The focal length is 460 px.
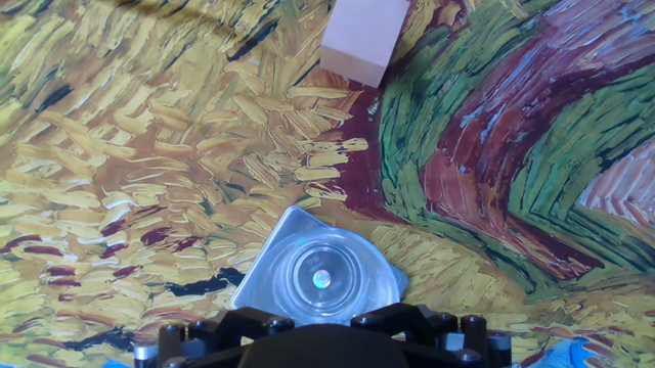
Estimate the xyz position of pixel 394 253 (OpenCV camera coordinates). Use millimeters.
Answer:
(58, 67, 421)

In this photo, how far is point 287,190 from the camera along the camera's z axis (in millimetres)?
425

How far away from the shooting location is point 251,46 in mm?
436

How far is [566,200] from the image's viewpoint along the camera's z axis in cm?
42.8

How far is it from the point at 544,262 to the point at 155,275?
1.159ft

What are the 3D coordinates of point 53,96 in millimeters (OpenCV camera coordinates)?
(-256, -77, 429)

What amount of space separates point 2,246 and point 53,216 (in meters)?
0.052

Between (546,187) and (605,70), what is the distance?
0.128 meters

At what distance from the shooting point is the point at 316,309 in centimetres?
40.7

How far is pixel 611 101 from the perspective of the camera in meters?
0.437

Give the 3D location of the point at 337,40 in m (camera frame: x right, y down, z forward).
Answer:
(0.005, -0.114, 0.377)

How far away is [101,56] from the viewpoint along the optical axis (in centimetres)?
43.3

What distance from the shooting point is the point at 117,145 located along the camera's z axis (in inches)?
16.80

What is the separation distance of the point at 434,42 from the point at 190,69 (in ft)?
0.757

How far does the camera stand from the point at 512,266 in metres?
0.422

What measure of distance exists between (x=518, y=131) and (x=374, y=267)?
18.5 centimetres

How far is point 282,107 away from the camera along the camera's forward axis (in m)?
0.432

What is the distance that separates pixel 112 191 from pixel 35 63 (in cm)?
14.0
